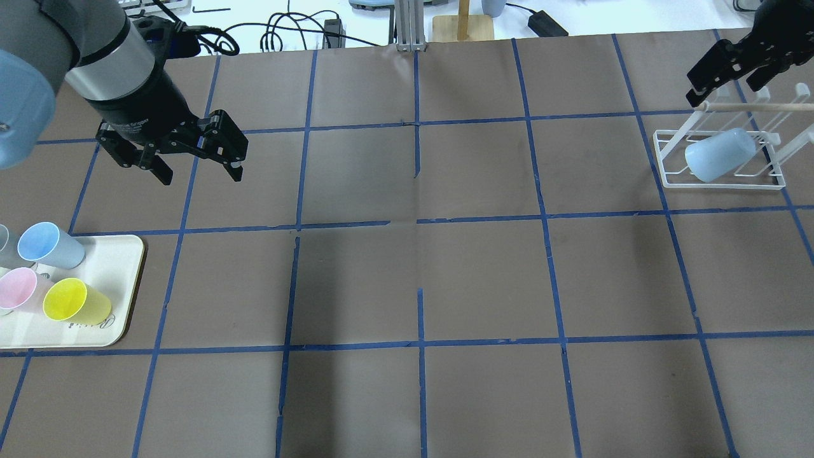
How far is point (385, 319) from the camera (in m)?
0.805
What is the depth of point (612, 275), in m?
0.818
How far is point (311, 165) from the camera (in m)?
0.950
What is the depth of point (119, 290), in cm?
85.8
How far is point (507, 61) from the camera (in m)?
1.038
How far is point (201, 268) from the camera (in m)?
0.868
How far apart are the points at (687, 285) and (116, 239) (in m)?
1.105
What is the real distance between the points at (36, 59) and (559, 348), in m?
0.765
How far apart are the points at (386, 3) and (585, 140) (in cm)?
67.2
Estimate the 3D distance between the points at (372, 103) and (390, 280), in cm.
42.3
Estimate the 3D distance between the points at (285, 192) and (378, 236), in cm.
22.9
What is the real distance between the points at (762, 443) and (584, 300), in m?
0.332
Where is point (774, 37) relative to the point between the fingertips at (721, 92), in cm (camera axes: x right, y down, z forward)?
-3.0, -2.0, -12.3
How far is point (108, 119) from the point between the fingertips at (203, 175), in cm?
15.2
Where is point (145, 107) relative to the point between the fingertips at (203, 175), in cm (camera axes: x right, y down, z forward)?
1.5, -4.7, -14.9
